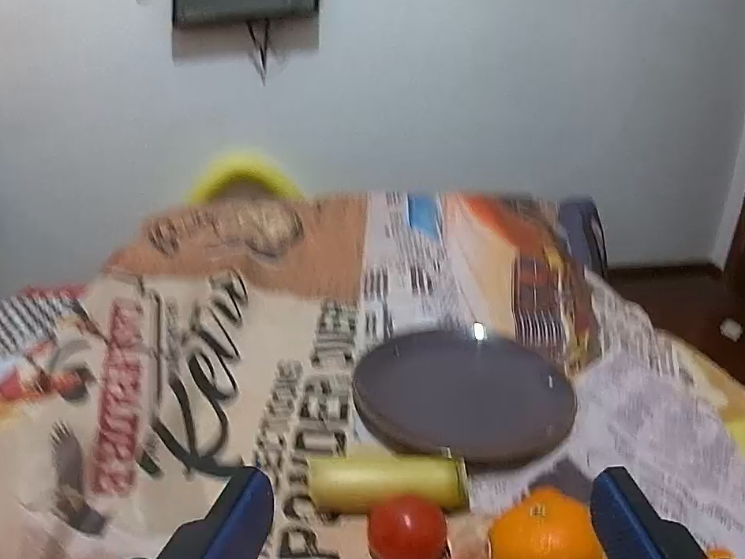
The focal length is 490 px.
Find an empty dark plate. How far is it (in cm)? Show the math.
Position in the image: (465, 396)
Endpoints: (355, 368), (572, 427)
Apparent size = √((572 - 355)² + (427 - 368)²) = 225 px
Actual size ≈ 19.2 cm
Depth = focal length × actual size / apparent size = 490 × 19.2 / 225 = 41.8 cm
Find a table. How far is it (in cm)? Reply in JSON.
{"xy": [39, 452], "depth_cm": 27.5}
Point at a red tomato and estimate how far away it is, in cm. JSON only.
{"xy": [407, 532], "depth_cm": 26.8}
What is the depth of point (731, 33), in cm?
146.8
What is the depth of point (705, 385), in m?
0.474
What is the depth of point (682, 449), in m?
0.385
